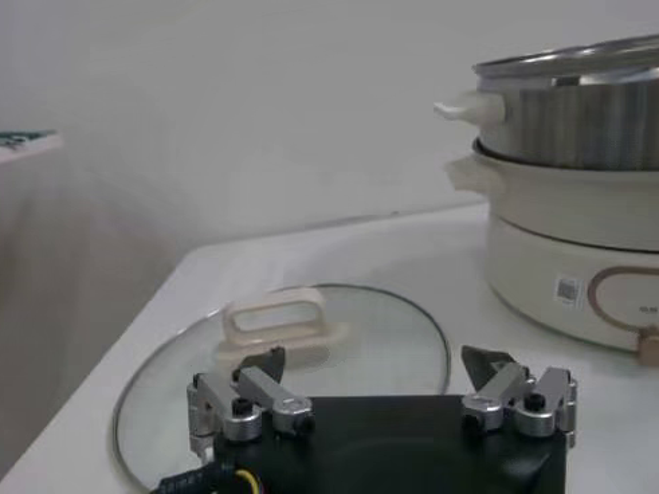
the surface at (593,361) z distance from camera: 32.9cm
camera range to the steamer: 25.8cm
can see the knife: No
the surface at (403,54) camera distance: 62.7cm
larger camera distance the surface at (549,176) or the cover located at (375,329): The cover located at (375,329)
